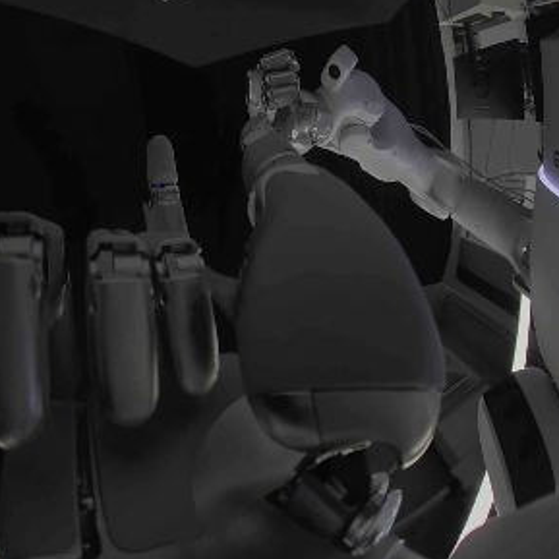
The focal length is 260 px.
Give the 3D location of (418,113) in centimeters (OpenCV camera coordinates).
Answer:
(74.0, -61.6, 113.0)

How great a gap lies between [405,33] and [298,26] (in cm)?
90.2

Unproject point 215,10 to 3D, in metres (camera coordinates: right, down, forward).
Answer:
(-0.096, -0.377, 0.343)

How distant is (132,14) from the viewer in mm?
263

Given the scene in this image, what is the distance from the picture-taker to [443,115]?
1123mm

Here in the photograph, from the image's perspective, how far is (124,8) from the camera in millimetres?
241

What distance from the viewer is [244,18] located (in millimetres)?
404

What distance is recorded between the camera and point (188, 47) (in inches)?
18.63

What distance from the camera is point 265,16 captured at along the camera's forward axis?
1.369 feet

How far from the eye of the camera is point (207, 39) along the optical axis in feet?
1.529

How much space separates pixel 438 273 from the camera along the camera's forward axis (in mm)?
1375

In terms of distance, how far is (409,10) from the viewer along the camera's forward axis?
3.103ft

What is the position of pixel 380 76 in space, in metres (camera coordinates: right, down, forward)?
(0.535, -0.750, 1.080)
